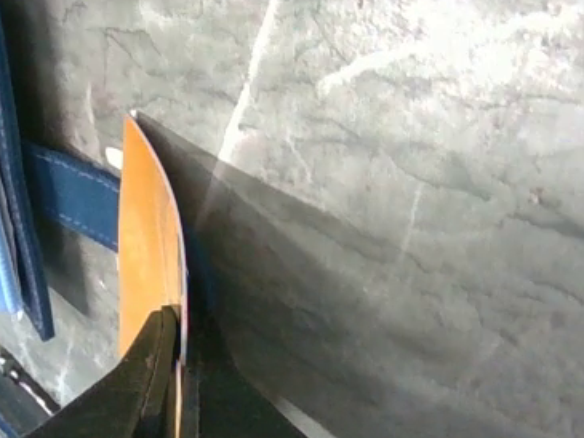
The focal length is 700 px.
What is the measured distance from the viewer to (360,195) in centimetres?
10.4

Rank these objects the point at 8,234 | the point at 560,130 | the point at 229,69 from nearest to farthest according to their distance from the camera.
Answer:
the point at 560,130, the point at 229,69, the point at 8,234

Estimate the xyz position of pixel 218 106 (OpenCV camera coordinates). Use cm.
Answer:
(-1.3, -1.9, 11.7)

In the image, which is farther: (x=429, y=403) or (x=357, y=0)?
(x=429, y=403)

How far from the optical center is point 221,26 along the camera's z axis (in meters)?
0.109

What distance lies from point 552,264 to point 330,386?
2.15 inches

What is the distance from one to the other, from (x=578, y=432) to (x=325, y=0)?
6.6 centimetres

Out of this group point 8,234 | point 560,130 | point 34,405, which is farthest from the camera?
point 34,405

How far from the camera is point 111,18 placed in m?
0.128

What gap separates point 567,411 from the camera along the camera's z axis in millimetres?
95

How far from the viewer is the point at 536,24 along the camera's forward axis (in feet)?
0.252

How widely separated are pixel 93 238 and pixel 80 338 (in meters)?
0.056

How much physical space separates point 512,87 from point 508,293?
0.091 ft

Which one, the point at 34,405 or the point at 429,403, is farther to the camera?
the point at 34,405

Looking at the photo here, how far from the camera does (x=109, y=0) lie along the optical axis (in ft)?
0.413

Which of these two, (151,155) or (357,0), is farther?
(151,155)

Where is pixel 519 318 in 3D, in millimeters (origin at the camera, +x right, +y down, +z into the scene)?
(29, 13, 94)

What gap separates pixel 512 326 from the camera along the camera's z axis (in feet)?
0.314

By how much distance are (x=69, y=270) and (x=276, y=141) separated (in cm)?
10.4

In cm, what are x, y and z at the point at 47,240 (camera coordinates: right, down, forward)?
(-7.0, 0.6, 19.2)

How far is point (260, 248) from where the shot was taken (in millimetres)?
127

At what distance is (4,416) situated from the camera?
0.327 meters
